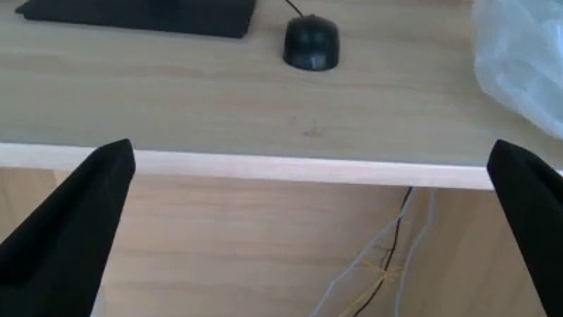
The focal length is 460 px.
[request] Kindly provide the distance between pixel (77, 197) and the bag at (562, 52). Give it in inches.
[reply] approximately 12.3 in
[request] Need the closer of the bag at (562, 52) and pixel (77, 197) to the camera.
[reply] pixel (77, 197)
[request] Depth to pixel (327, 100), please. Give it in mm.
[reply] approximately 363 mm
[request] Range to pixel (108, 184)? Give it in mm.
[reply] approximately 112 mm
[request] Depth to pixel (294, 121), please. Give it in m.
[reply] approximately 0.330 m
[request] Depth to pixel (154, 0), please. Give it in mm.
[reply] approximately 490 mm
